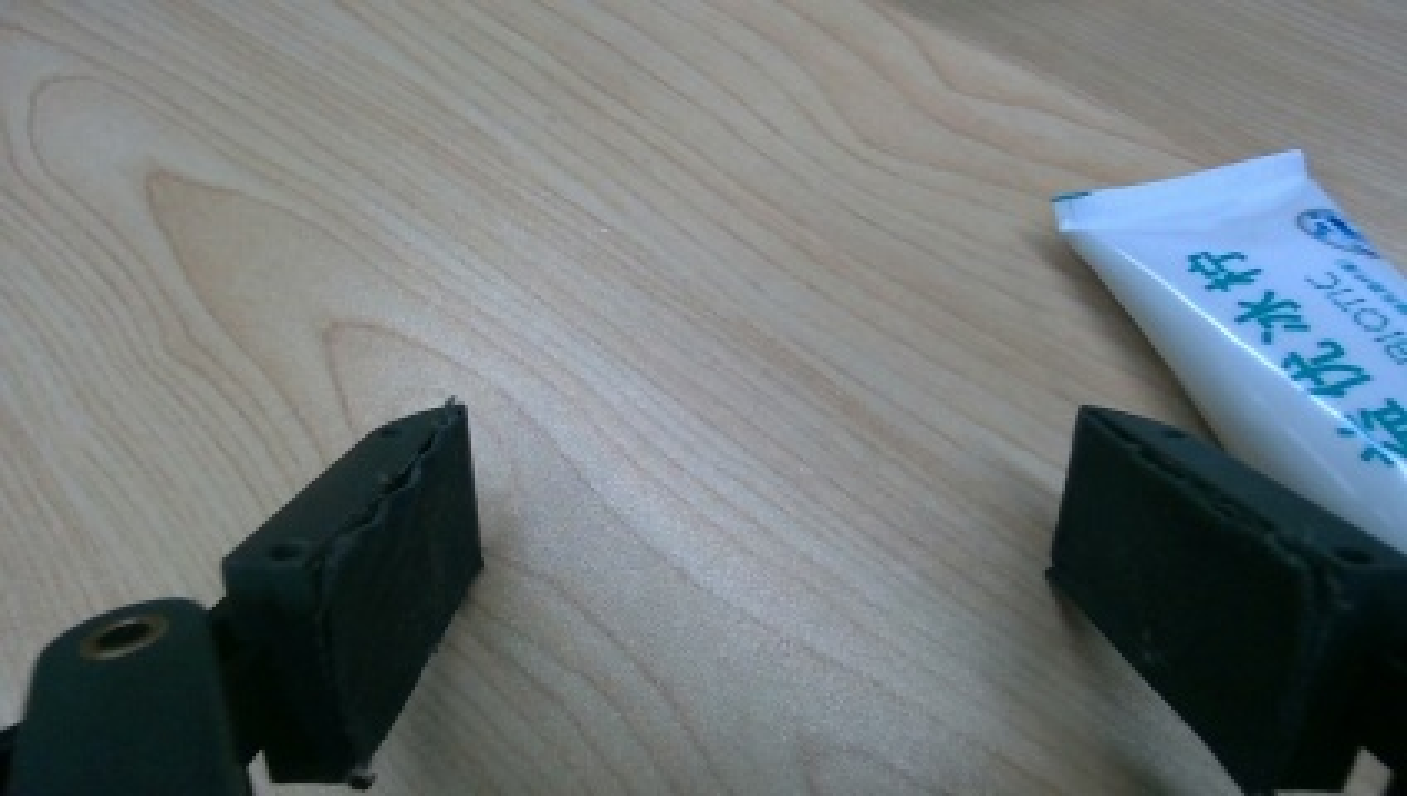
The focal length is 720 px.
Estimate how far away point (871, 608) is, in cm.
9.7
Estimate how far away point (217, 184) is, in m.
0.137
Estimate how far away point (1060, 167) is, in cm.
13.6
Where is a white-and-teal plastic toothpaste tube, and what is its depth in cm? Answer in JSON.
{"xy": [1259, 290], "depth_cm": 10.3}
